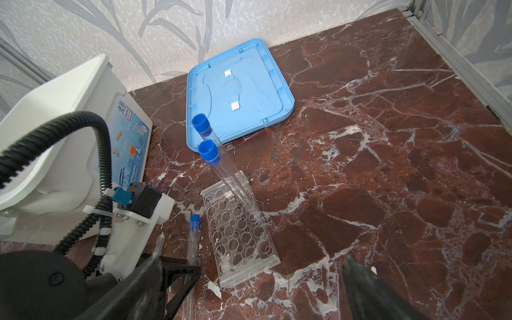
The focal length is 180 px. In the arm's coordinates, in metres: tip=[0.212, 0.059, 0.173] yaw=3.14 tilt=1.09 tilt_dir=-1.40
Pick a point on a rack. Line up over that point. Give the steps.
Rack: at (238, 230)
Where the gripper would land: (290, 280)
Offset right in the picture ≈ -0.071 m
Offset up in the picture ≈ 0.064 m
Picture right, in the arm's axes = (cos(yaw), sin(yaw)) = (cos(3.14), sin(3.14)) = (-1.000, 0.002)
Picture up, in the arm's axes = (-sin(yaw), cos(yaw)) = (-0.002, -1.000)
Move = offset right × picture right + offset up × picture up = -0.071 × (-1.000, 0.002) + 0.064 × (-0.002, -1.000) = (0.071, -0.064) m
Target = tip + move = (0.212, 0.059) + (0.071, -0.064) = (0.283, -0.005) m
Distance to move = √(0.071² + (-0.064)²) = 0.096 m
Already lined up (within 0.02 m)? 0.096 ≥ 0.02, so no
